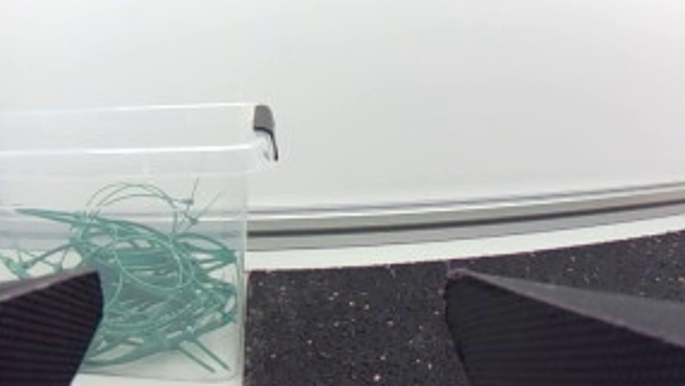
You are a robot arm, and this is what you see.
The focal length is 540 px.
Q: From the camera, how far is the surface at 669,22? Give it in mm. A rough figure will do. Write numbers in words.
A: Six hundred fifty-seven millimetres
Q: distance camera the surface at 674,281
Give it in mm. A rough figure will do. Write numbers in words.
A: Four hundred seventy-five millimetres
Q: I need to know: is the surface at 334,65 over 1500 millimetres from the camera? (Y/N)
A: N
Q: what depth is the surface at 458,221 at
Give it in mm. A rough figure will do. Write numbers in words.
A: Six hundred forty millimetres
